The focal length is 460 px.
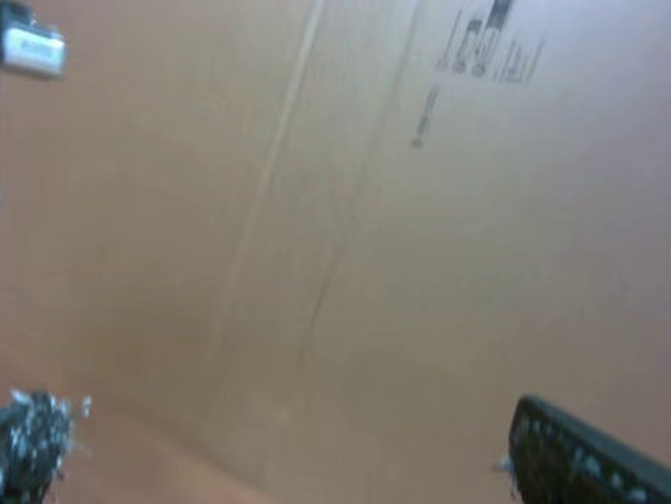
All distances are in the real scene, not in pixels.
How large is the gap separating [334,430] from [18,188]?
0.69 metres

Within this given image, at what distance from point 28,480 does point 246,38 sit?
0.68m

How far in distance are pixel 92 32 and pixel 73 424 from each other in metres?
0.63

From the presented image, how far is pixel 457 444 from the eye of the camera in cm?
56.4

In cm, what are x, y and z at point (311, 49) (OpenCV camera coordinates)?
(-3.4, -27.8, 62.1)

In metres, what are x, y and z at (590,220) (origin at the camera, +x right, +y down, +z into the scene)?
(0.280, -0.035, 0.526)

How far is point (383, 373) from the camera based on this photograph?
0.59 m

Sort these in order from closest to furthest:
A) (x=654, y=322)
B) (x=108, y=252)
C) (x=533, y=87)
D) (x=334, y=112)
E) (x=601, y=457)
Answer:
(x=601, y=457) < (x=654, y=322) < (x=533, y=87) < (x=334, y=112) < (x=108, y=252)

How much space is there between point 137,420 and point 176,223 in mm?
313

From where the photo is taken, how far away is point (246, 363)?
2.103ft

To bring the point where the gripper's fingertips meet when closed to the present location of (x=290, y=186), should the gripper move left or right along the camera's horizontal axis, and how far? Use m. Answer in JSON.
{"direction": "left", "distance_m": 0.055}

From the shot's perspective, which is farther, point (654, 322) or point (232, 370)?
point (232, 370)

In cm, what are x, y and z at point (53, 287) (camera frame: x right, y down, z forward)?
(-48.8, 6.2, 74.0)

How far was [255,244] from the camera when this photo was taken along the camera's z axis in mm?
639

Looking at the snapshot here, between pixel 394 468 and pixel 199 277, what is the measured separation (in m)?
0.37

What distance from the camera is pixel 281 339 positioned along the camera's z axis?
62.8 centimetres

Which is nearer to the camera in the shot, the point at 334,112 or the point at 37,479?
the point at 37,479

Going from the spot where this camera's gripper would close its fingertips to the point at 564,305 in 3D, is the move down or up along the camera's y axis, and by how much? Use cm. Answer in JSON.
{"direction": "down", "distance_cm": 2.6}

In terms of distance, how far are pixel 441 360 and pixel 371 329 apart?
9.2 centimetres

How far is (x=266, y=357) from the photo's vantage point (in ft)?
2.08

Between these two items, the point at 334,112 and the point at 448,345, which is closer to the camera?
the point at 448,345

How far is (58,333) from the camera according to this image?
0.74 metres

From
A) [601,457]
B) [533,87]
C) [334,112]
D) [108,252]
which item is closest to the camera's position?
[601,457]

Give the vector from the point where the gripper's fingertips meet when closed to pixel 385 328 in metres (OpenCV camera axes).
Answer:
(0.071, 0.063, 0.494)

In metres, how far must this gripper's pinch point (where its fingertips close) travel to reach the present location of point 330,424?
0.55

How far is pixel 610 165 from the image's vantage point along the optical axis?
0.52 metres

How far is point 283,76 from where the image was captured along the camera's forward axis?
2.070ft
